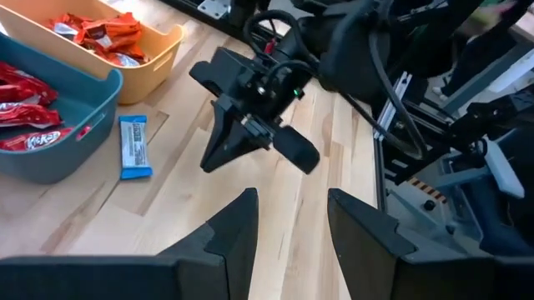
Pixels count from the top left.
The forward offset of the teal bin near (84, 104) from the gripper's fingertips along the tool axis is 248 millimeters.
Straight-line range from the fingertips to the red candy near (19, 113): 341 millimeters.
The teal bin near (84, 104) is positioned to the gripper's left.
